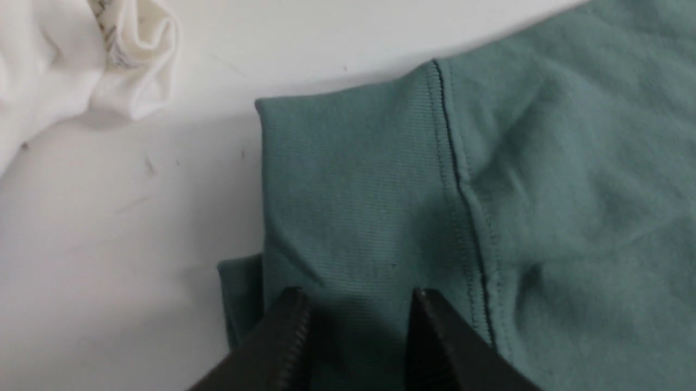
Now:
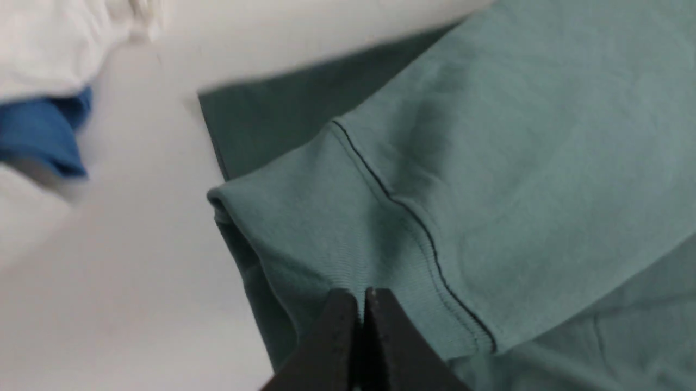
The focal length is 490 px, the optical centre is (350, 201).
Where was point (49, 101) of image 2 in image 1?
out of view
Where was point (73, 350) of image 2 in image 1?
out of view
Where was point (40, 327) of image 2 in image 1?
out of view
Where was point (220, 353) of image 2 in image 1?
out of view
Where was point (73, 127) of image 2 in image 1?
out of view
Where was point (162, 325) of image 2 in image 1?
out of view
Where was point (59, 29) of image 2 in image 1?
out of view
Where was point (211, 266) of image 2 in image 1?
out of view
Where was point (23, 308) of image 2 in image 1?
out of view
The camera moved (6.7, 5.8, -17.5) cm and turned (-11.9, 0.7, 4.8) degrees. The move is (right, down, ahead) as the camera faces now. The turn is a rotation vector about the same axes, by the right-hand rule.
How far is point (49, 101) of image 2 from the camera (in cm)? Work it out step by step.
Match in image 1: out of view, so can't triangulate
Depth by eye: about 28.7 cm
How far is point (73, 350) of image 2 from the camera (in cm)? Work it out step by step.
Match in image 1: out of view, so can't triangulate
Depth by eye: about 28.1 cm
